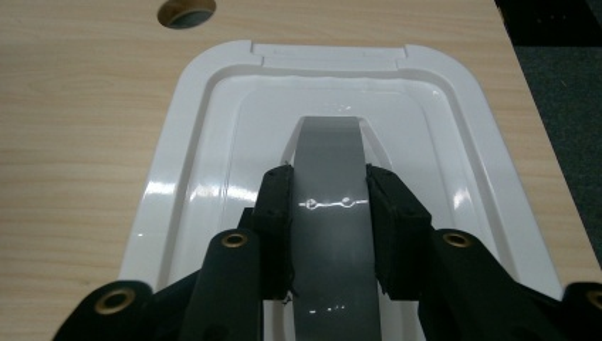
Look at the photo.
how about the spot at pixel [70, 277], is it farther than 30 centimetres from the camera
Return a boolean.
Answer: False
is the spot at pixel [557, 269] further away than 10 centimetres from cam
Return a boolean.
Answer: True
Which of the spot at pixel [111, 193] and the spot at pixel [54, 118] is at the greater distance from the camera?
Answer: spot at pixel [54, 118]
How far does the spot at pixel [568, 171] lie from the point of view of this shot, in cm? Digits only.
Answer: 89.0
